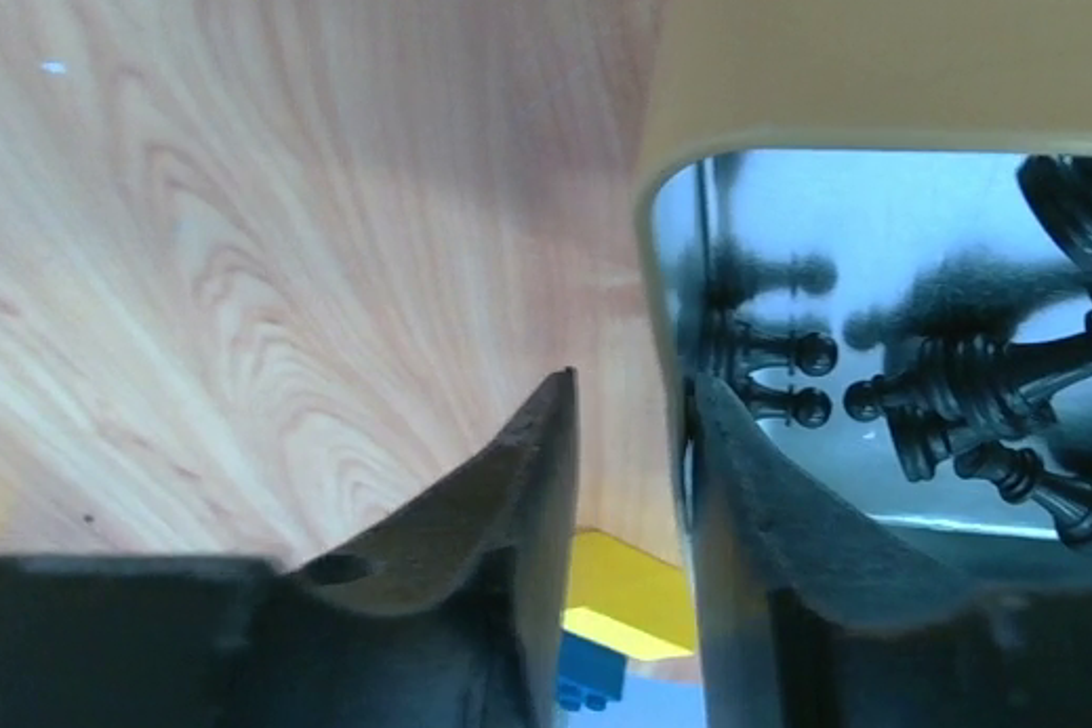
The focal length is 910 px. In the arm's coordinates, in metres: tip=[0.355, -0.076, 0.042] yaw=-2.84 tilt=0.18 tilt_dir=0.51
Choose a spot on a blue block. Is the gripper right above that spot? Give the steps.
Blue block: pixel (592, 670)
Going straight down, the gripper lands at: (663, 260)
Gap right in the image: about -0.021 m
Gap up in the image: about -0.291 m
Image right, in the arm's axes = (cos(yaw), sin(yaw)) = (cos(-2.84), sin(-2.84)) = (-0.955, -0.297)
Image up, in the arm's axes = (-sin(yaw), cos(yaw)) = (0.297, -0.955)
Move = gap right * image right + gap up * image up = -0.021 * (-0.955, -0.297) + (-0.291) * (0.297, -0.955) = (-0.066, 0.284) m
New position = tip + move = (0.355, -0.076) + (-0.066, 0.284) = (0.289, 0.208) m
Distance to move = sqrt((-0.066)^2 + 0.284^2) = 0.292 m
Lined up (within 0.02 m)? 0.292 >= 0.02, so no
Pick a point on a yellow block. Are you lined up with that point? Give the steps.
Yellow block: pixel (630, 609)
Going straight down, the gripper lands at: (663, 260)
Gap right in the image: about -0.003 m
Gap up in the image: about -0.158 m
Image right, in the arm's axes = (cos(yaw), sin(yaw)) = (cos(-2.84), sin(-2.84)) = (-0.955, -0.297)
Image up, in the arm's axes = (-sin(yaw), cos(yaw)) = (0.297, -0.955)
Move = gap right * image right + gap up * image up = -0.003 * (-0.955, -0.297) + (-0.158) * (0.297, -0.955) = (-0.044, 0.152) m
New position = tip + move = (0.355, -0.076) + (-0.044, 0.152) = (0.311, 0.076) m
Distance to move = sqrt((-0.044)^2 + 0.152^2) = 0.158 m
Lined up (within 0.02 m)? 0.158 >= 0.02, so no
